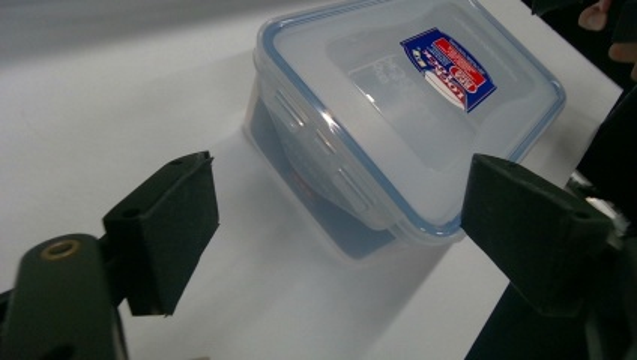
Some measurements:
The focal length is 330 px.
Which of the box at pixel (406,113) or the spot at (499,123) is the shorter distance from the camera? box at pixel (406,113)
Which of the spot at (313,147) or the spot at (21,32) is the shorter distance from the camera? spot at (313,147)
From the viewpoint of this shot, is the spot at (301,275) under 0.084 m away? no
Less than 0.4 m between the lens and the spot at (317,288)? yes
